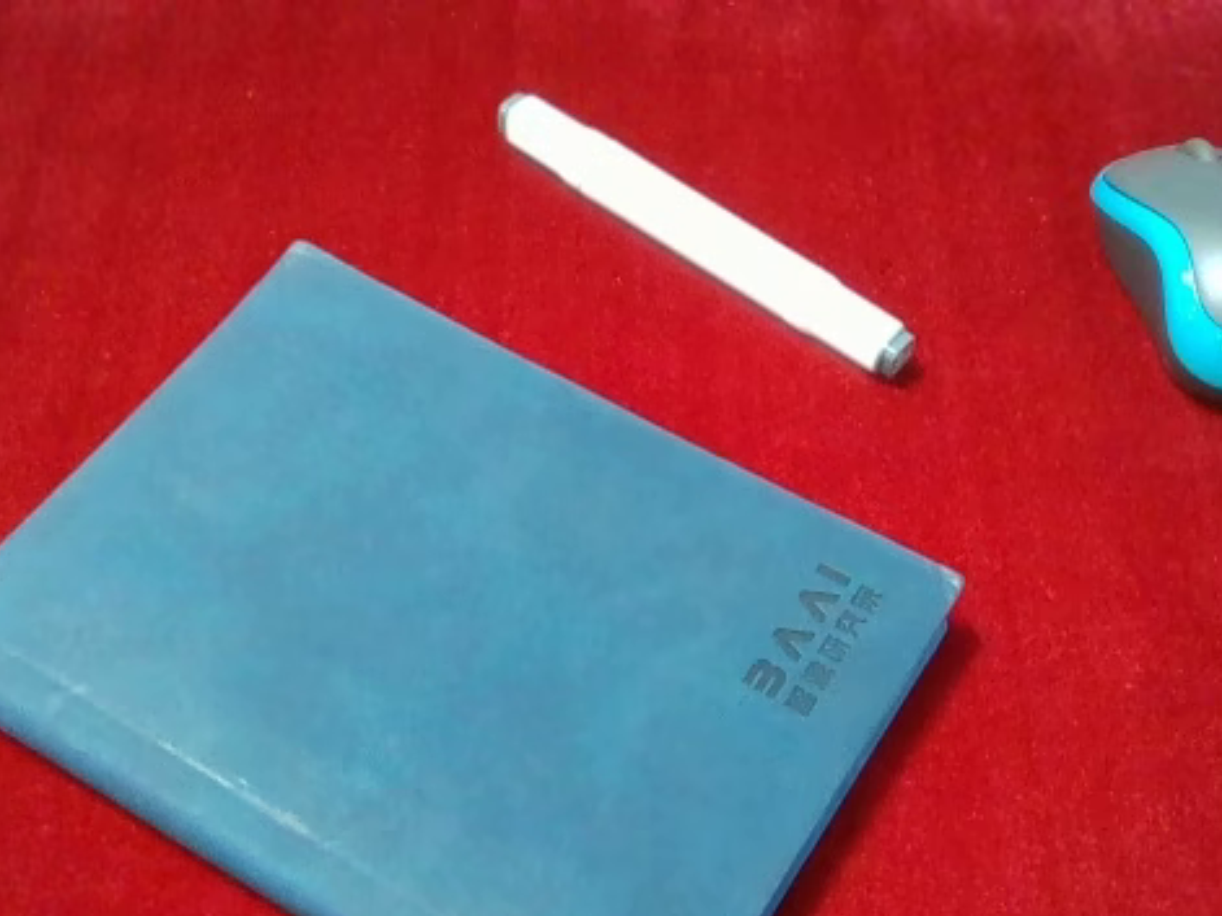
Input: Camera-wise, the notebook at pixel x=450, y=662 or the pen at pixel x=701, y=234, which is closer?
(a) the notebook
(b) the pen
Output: (a)
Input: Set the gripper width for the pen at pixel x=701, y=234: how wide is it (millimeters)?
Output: 19 mm.
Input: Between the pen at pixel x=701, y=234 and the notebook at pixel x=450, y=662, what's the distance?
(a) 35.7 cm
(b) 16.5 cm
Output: (b)
